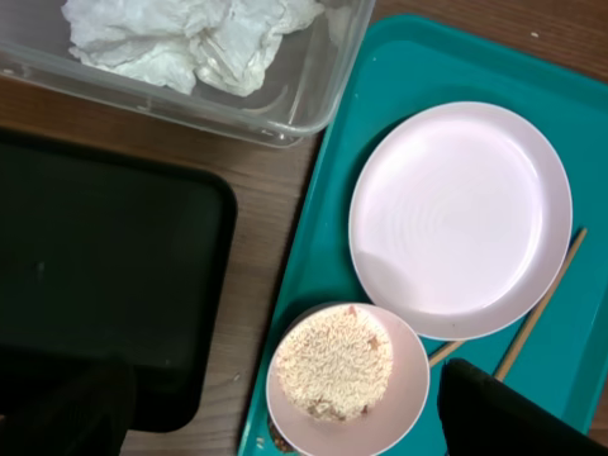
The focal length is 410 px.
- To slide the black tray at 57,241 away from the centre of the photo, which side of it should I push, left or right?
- right
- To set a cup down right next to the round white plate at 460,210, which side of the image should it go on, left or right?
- right
